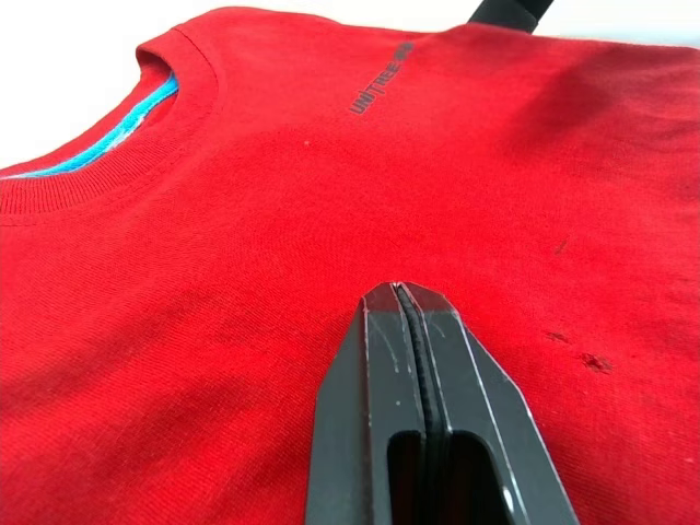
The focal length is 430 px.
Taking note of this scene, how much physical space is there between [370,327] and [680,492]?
0.193 feet

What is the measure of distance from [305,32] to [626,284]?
0.167m

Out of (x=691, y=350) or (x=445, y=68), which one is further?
(x=445, y=68)

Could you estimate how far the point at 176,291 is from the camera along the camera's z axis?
0.101 m

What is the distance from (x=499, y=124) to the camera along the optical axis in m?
0.150

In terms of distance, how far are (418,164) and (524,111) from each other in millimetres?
51

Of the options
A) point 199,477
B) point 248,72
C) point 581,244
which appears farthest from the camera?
point 248,72

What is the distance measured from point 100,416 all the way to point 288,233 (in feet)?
0.193

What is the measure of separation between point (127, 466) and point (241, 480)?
21 millimetres

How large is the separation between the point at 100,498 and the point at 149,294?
43mm

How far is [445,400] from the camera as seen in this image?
6.0 centimetres

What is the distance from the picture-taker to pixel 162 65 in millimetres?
180

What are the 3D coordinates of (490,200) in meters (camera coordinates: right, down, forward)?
(0.041, -0.018, 0.126)

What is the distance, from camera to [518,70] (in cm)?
17.4

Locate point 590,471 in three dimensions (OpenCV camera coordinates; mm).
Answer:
(41, 36, 73)

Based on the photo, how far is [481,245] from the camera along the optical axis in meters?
0.115

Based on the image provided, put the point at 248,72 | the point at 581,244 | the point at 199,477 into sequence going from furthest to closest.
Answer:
the point at 248,72
the point at 581,244
the point at 199,477

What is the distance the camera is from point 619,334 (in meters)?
0.095

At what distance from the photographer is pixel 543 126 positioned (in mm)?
148

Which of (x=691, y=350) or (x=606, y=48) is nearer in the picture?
(x=691, y=350)

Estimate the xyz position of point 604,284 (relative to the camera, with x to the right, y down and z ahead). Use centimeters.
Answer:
(6.3, 0.6, 10.6)

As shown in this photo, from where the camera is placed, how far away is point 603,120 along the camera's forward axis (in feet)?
0.489

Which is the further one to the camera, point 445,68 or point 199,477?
point 445,68
